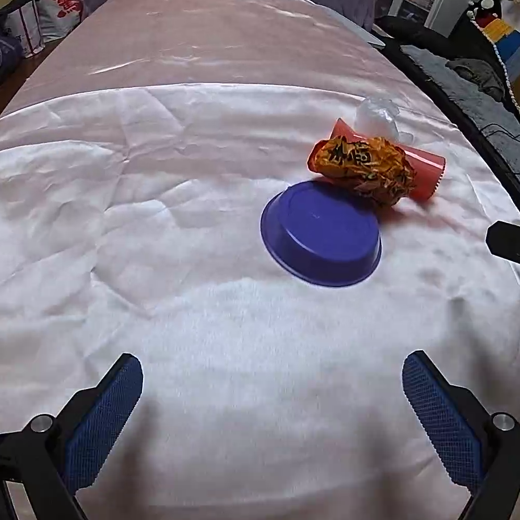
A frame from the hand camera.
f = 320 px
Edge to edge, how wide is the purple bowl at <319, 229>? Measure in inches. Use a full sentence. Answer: In reality, the purple bowl at <319, 229> is 2.9in wide.
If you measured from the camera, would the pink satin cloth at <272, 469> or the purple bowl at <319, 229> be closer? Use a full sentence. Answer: The pink satin cloth at <272, 469> and the purple bowl at <319, 229> differ in depth, and the closer of them is the pink satin cloth.
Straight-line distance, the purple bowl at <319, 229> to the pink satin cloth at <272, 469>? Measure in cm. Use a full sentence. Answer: The estimated distance from the pink satin cloth at <272, 469> to the purple bowl at <319, 229> is 12.6cm.
